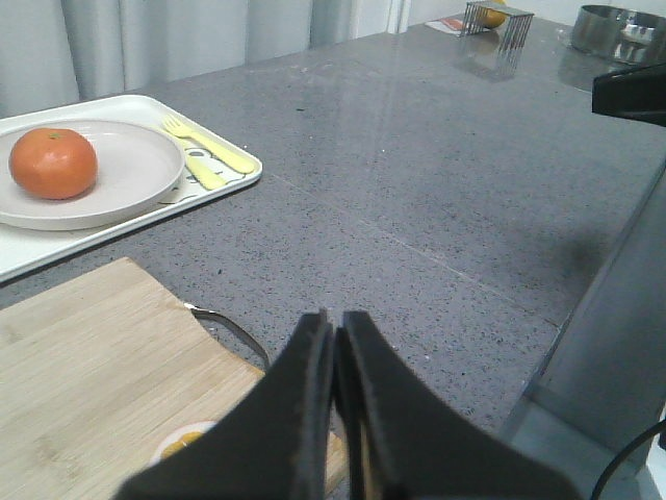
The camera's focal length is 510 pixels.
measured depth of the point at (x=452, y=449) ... 0.065 m
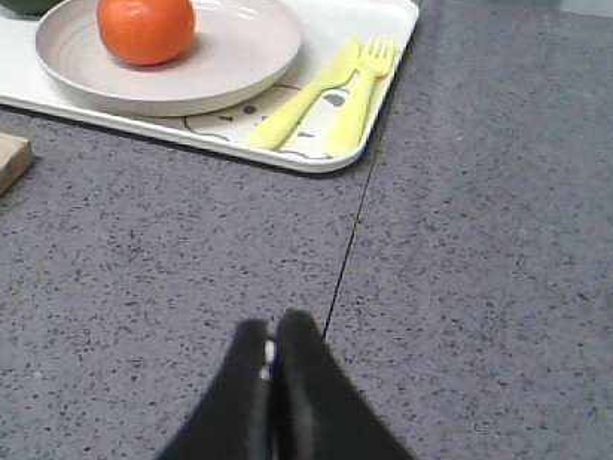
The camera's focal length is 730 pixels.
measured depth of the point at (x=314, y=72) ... 0.550 m
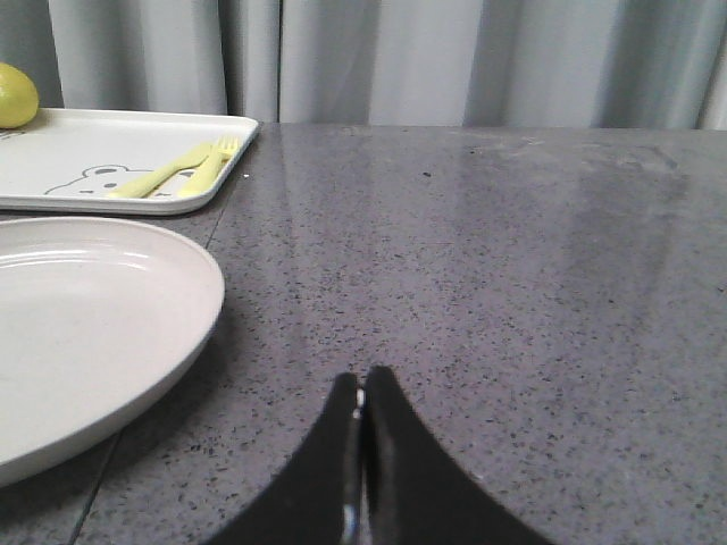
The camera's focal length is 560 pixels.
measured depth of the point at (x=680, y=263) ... 0.363 m
